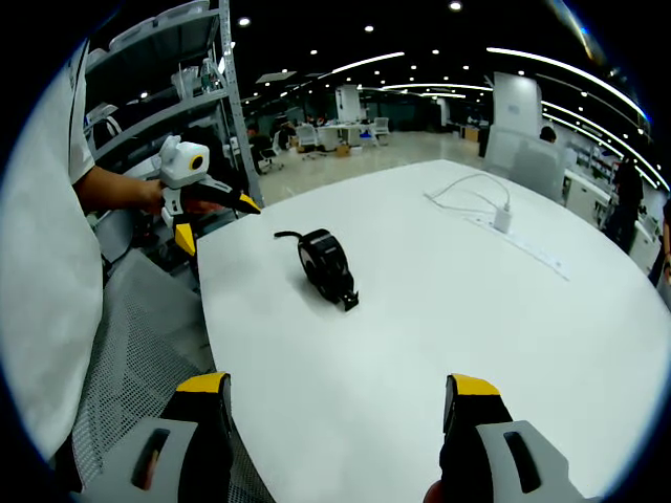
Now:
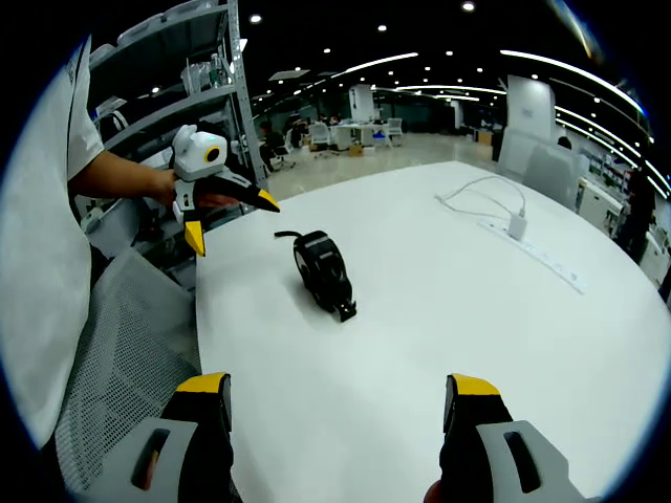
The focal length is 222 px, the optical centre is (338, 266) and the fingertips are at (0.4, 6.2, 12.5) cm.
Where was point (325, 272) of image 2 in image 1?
[330, 266]
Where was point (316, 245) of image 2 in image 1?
[320, 242]
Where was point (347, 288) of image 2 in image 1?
[349, 280]
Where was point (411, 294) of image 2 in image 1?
[407, 285]
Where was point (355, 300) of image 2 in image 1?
[357, 291]
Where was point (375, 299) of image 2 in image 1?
[375, 290]
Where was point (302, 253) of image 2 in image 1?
[308, 249]
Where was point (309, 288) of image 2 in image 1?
[314, 282]
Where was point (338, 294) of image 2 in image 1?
[341, 286]
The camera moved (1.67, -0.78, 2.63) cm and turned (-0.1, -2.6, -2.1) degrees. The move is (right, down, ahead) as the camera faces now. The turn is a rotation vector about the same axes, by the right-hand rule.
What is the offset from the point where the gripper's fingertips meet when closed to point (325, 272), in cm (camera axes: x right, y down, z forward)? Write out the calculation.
Same point in image 1: (330, 266)
Lens distortion: small
Without the rotation = (330, 266) rotated by (0.1, 2.6, 2.1) degrees = (340, 266)
Parallax in x = 340 - 325 = 15 px
Pixels from centre = 340 - 338 = 2 px
Depth = (focal length * move right - pixels from centre * move ahead) / parallax = (222 * 1.67 - 2 * 2.63) / 15 = (370.74 - 5.26) / 15 = 365.48 / 15 = 24.4 cm
Right of the camera = (x - centre x) * depth / focal length = (325 - 338) * 24.4 / 222 = -1.4 cm
Down from the camera = (y - centre y) * depth / focal length = (272 - 266) * 24.4 / 222 = 0.7 cm
Offset = (right, down, depth) - fingertips = (-1.4, 0.7, 24.4) - (0.4, 6.2, 12.5) = (-1.8, -5.5, 11.9) cm
Between the fingers? no
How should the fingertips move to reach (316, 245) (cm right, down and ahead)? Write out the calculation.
Same point in image 1: (320, 242)
Lens distortion: small
Without the rotation = (320, 242) rotated by (0.1, 2.6, 2.1) degrees = (331, 241)
Parallax in x = 331 - 316 = 15 px
Pixels from centre = 331 - 338 = -7 px
Depth = (focal length * move right - pixels from centre * move ahead) / parallax = (222 * 1.67 - (-7) * 2.63) / 15 = (370.74 - (-18.41)) / 15 = 389.15 / 15 = 25.9 cm
Right of the camera = (x - centre x) * depth / focal length = (316 - 338) * 25.9 / 222 = -2.6 cm
Down from the camera = (y - centre y) * depth / focal length = (245 - 266) * 25.9 / 222 = -2.4 cm
Offset = (right, down, depth) - fingertips = (-2.6, -2.4, 25.9) - (0.4, 6.2, 12.5) = (-3.0, -8.6, 13.4) cm
Between the fingers? no
